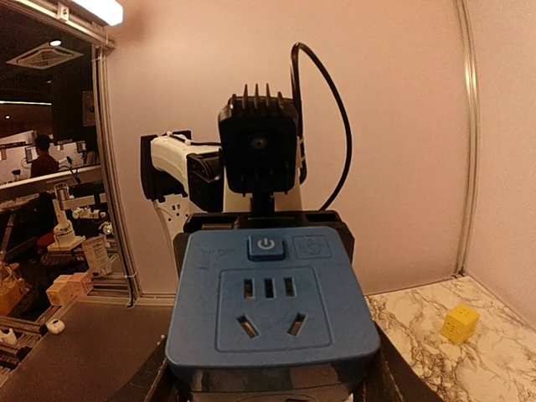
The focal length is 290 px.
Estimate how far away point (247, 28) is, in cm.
63.3
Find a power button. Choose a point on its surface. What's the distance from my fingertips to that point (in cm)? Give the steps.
Where the fingertips would meet: at (264, 345), depth ~ 9.4 cm
Power button: at (266, 247), depth ~ 9.8 cm
Ahead = object depth - fingertip depth = 9.8 - 9.4 = 0.4 cm
Right of the fingertips ~ 0.1 cm
Down from the fingertips ~ -3.5 cm
Distance = sqrt(ahead**2 + right**2 + down**2) = sqrt(0.4**2 + 0.1**2 + (-3.5)**2) = 3.5 cm
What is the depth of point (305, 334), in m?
0.073
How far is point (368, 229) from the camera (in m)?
0.765
